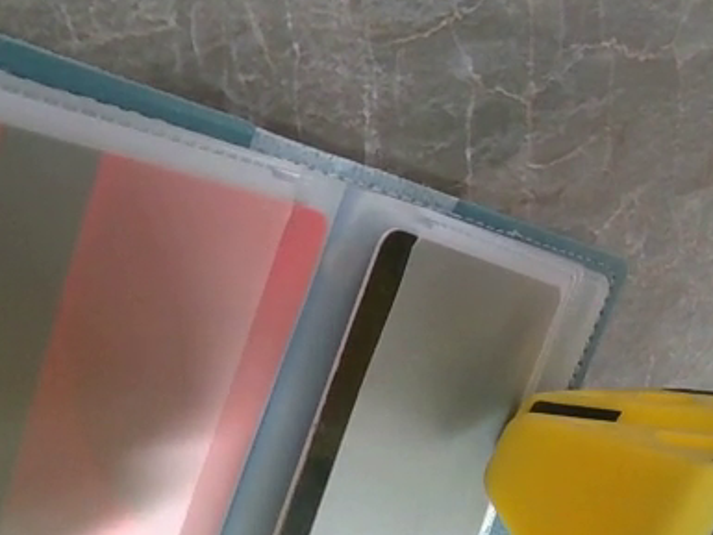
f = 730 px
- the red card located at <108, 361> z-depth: 3 in
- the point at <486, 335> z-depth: 5 in
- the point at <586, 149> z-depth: 6 in
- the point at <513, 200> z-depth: 5 in
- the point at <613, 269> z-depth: 7 in
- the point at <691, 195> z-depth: 7 in
